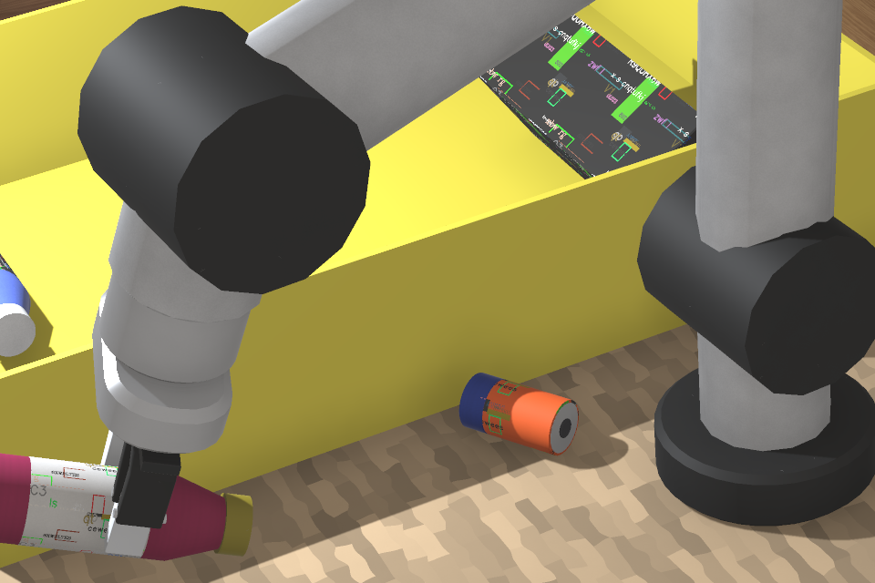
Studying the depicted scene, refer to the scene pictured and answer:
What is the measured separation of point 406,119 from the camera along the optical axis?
126.8cm

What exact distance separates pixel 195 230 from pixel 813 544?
1.558 ft

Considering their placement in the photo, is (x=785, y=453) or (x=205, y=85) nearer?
(x=205, y=85)

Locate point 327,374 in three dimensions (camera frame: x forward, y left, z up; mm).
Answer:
(1600, 62, -47)

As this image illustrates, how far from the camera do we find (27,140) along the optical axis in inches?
74.82

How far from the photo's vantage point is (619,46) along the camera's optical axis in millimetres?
2003

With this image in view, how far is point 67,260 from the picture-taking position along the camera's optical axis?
1820 millimetres

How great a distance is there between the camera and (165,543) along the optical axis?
1355 mm

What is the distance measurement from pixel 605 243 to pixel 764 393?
0.17 meters

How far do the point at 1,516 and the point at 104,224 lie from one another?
1.782ft

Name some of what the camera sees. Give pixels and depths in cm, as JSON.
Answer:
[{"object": "bottle", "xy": [87, 506], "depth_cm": 134.2}]

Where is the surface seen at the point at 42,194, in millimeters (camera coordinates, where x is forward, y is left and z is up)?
(1893, 266, 65)

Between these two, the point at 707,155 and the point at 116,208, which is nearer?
the point at 707,155

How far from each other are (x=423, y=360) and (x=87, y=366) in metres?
0.21

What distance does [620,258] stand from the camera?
1.66m

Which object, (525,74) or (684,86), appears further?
(684,86)

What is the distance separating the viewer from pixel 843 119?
5.535 feet

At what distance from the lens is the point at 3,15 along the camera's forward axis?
345.7 cm
